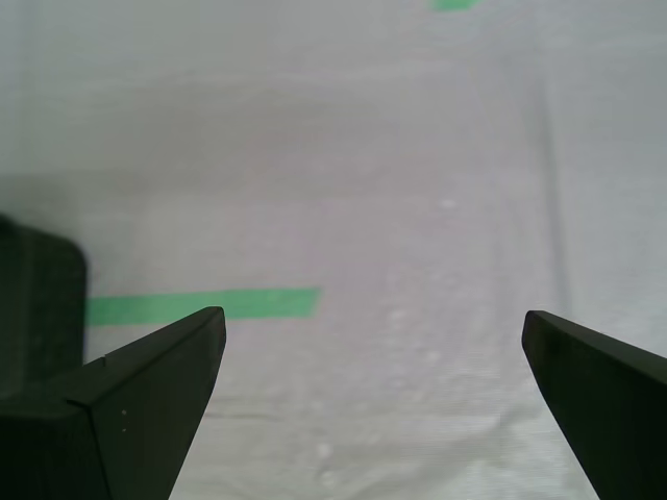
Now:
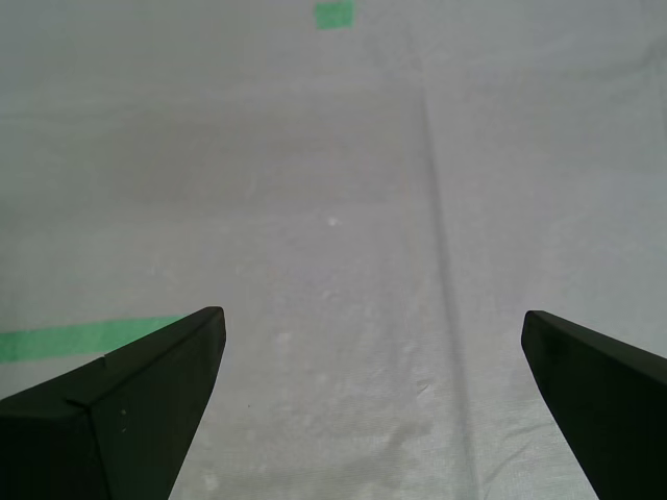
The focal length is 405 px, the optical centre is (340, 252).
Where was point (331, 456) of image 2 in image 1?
[441, 433]
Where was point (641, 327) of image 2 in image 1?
out of view
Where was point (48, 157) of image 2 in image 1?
[169, 129]
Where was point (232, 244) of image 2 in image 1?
[346, 221]
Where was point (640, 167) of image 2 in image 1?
out of view
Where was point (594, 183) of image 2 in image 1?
out of view
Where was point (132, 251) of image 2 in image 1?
[249, 223]
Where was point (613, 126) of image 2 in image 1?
out of view
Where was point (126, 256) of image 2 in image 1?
[243, 228]
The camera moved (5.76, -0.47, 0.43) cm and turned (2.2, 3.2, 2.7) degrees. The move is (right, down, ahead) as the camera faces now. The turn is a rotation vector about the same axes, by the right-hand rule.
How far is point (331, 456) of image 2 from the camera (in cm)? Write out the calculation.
Match in image 1: (441, 433)
Lens distortion: small
Without the rotation = (441, 433) rotated by (-2.2, -3.2, -2.7) degrees = (428, 445)
Disparity in x = 428 - 331 = 97 px
Pixels from centre = 428 - 340 = 88 px
Depth = (focal length * move right - pixels from centre * move ahead) / disparity = (405 * 5.76 - 88 * 0.43) / 97 = (2332.8 - 37.84) / 97 = 2294.96 / 97 = 23.7 cm
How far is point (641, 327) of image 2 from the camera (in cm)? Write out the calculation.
Match in image 1: out of view, so can't triangulate
Estimated depth ≈ 24.9 cm
